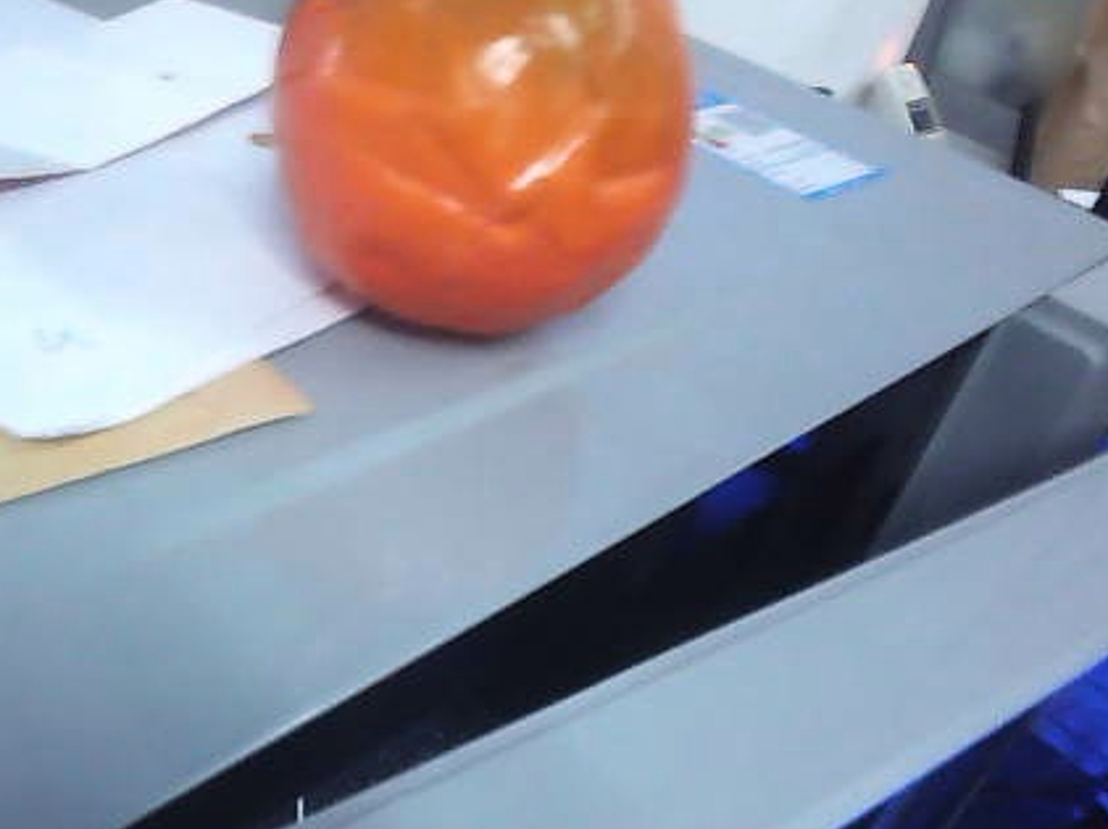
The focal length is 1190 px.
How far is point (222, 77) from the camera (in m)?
0.297
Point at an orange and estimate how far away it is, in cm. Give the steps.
Location: (480, 106)
Opposite edges: (275, 111), (693, 111)
Size in pixels = 693 − 275 = 418 px
Actual size ≈ 7.1 cm
Depth = focal length × actual size ÷ size in pixels = 1190 × 7.1 ÷ 418 = 20.2 cm
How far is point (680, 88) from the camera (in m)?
0.201
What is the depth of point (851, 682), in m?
0.162
